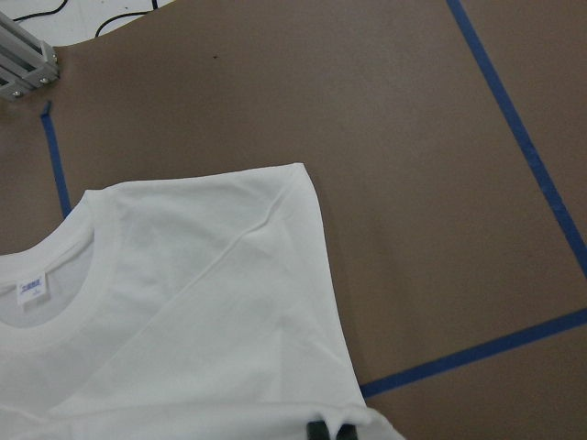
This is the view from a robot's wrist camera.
Point to the collar. (Use 'null' if it's out of view.) x=55, y=312
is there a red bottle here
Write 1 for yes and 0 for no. 0
What's the 3D distance the surface at x=476, y=47 to the surface at x=407, y=347? Tell me briefly. Just about 25.6 centimeters.
